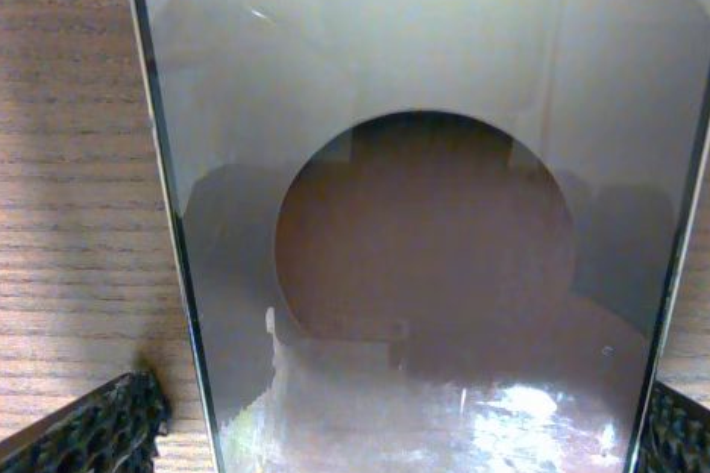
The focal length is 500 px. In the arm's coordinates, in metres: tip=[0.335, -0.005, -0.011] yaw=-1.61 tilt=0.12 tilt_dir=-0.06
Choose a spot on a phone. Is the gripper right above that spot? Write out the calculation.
Phone: pixel (433, 117)
Spot straight below the gripper: (396, 405)
Gap right in the image ≈ 0.005 m
Gap up in the image ≈ 0.055 m
Image right, in the arm's axes = (cos(yaw), sin(yaw)) = (cos(-1.61), sin(-1.61)) = (-0.039, -0.999)
Image up, in the arm's axes = (-sin(yaw), cos(yaw)) = (0.999, -0.039)
Move = gap right × image right + gap up × image up = 0.005 × (-0.039, -0.999) + 0.055 × (0.999, -0.039) = (0.055, -0.007) m
Target = tip + move = (0.335, -0.005) + (0.055, -0.007) = (0.390, -0.012) m
Length of the move = √(0.055² + (-0.007)²) = 0.055 m
Lined up (within 0.02 m)? 0.055 ≥ 0.02, so no
